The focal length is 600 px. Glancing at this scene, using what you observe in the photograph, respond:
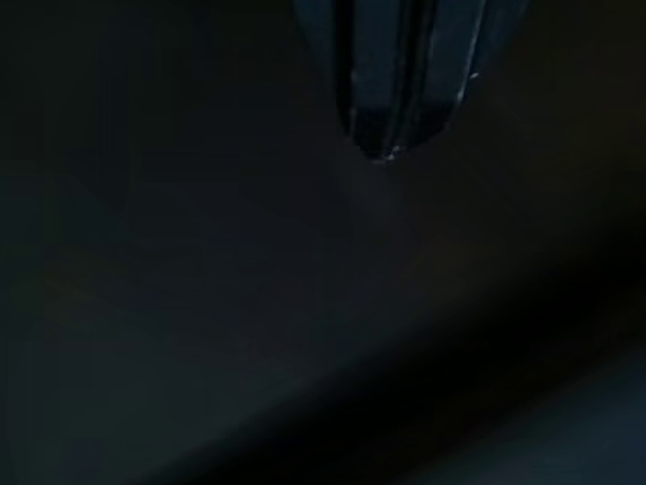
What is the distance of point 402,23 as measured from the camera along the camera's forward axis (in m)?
0.073

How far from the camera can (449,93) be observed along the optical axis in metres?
0.083

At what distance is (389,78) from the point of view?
8.1 centimetres

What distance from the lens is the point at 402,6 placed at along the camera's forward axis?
0.234ft

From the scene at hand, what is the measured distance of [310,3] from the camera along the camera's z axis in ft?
0.253

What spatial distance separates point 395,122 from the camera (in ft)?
0.284

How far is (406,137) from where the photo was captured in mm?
90

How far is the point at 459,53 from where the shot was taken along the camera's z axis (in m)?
0.077
